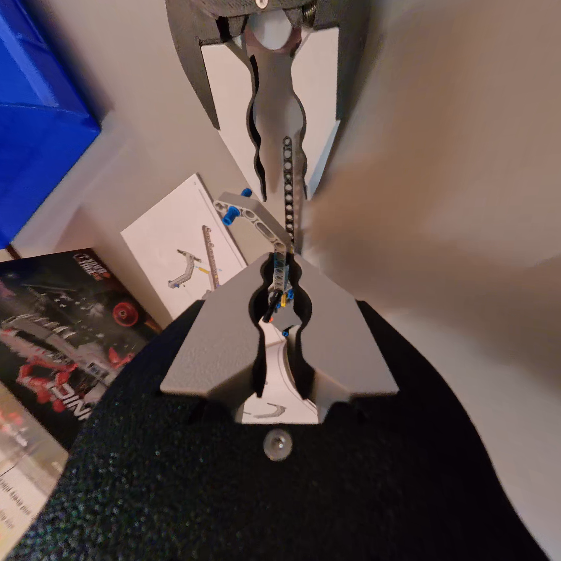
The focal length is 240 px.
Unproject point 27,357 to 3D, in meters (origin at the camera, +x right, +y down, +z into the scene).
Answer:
(-0.215, 0.065, 0.202)

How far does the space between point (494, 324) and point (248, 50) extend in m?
0.31

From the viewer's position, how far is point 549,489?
236 millimetres

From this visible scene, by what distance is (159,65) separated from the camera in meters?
0.22

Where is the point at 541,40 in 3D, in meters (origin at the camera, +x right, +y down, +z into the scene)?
(0.166, -0.153, 0.152)

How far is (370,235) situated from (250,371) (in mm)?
182

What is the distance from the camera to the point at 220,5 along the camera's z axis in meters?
0.11

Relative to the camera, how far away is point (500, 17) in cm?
15.4

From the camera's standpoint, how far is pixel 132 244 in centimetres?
28.5

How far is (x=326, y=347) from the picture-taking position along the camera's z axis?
0.252 feet

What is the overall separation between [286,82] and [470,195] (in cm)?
17.4

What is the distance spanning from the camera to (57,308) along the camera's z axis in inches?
9.40

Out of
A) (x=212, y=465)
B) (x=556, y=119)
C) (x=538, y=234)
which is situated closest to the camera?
(x=212, y=465)

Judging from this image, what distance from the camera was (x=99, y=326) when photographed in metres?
0.26

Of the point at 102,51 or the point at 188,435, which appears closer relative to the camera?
the point at 188,435

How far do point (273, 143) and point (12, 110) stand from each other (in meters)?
0.20

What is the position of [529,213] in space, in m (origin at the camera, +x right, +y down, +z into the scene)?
(0.186, -0.051, 0.178)

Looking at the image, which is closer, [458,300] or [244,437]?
[244,437]

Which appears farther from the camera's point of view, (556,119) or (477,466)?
(556,119)

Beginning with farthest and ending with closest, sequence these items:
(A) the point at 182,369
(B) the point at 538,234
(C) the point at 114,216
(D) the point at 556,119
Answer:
(C) the point at 114,216
(B) the point at 538,234
(D) the point at 556,119
(A) the point at 182,369

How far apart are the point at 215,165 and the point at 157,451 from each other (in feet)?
0.78

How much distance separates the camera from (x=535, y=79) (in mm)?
157

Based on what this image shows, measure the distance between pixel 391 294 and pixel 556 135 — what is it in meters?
0.15
